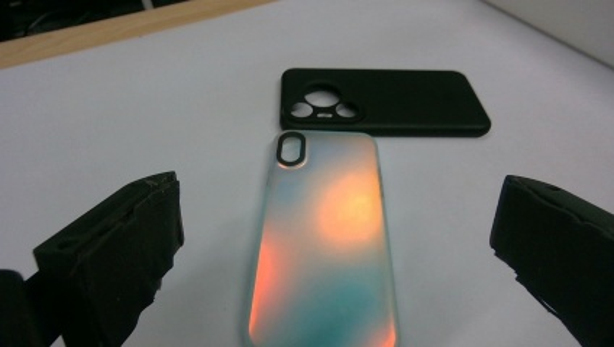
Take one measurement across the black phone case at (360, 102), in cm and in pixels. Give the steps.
Physical span ≈ 16.2 cm
Opposite edges: (281, 101), (481, 104)
Apparent span = √((481 − 281)² + (104 − 101)²) = 200 px
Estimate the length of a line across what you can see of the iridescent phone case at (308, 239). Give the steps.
Physical span ≈ 7.1 cm
Opposite edges: (261, 239), (385, 239)
Apparent span = 385 − 261 = 124 px
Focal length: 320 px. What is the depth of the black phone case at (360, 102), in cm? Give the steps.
Depth = focal length × physical span ÷ apparent span = 320 × 16.2 ÷ 200 = 25.9 cm
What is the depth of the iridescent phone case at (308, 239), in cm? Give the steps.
Depth = focal length × physical span ÷ apparent span = 320 × 7.1 ÷ 124 = 18.3 cm
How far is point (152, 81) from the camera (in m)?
0.274
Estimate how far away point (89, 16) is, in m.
1.504
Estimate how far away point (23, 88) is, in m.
0.261
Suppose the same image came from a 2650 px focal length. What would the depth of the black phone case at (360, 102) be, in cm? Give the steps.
Depth = focal length × physical span ÷ apparent span = 2650 × 16.2 ÷ 200 = 214.7 cm
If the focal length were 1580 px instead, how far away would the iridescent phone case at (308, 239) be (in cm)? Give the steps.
Depth = focal length × physical span ÷ apparent span = 1580 × 7.1 ÷ 124 = 90.5 cm
